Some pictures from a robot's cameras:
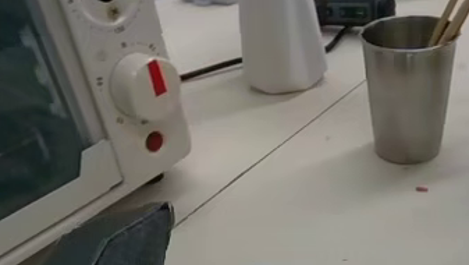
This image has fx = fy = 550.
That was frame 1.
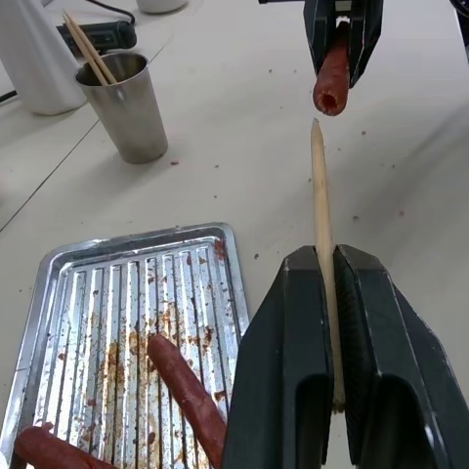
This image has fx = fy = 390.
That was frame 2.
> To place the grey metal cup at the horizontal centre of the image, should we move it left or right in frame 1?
Left.
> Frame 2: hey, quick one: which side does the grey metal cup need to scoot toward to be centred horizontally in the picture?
Right.
